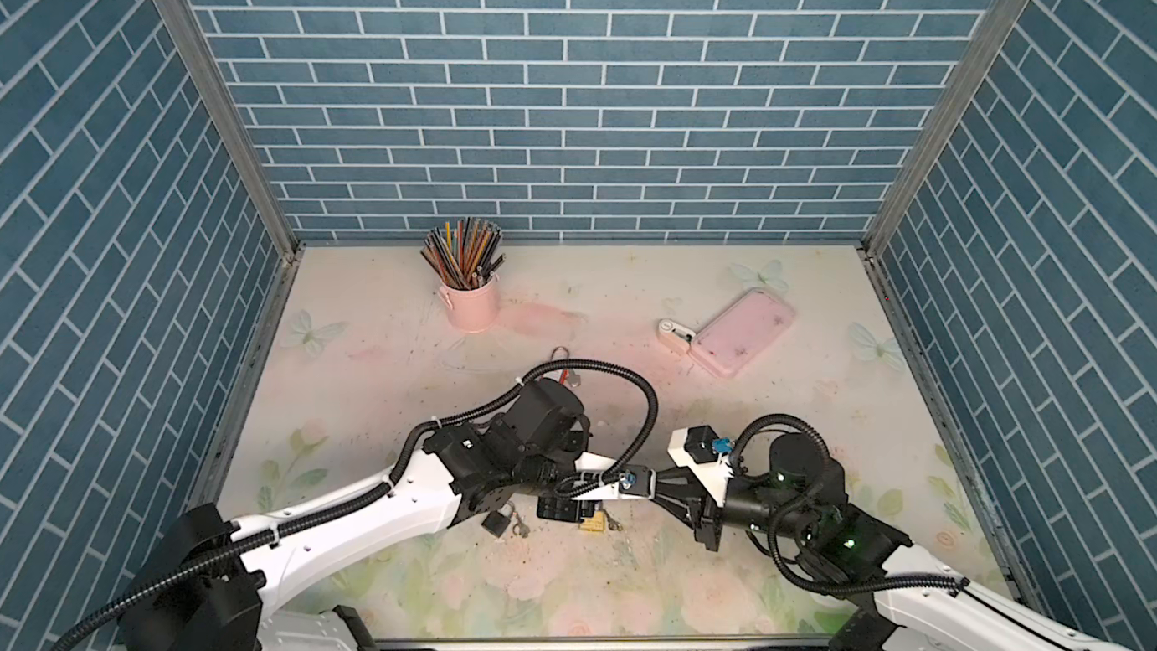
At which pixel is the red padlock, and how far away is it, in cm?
(568, 377), 103.8 cm
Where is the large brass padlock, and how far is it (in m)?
(600, 520), 0.885 m
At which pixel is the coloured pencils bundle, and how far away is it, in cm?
(465, 253), 105.4 cm
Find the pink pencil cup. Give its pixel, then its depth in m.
(470, 310), 1.043 m
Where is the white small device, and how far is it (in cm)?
(665, 326), 108.0 cm
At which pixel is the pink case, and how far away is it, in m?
(737, 337), 1.082 m
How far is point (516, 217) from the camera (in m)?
1.23
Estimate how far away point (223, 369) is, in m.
1.04
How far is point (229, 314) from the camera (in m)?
1.06
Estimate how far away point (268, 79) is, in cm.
99.5
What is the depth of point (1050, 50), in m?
0.84
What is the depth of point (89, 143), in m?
0.74
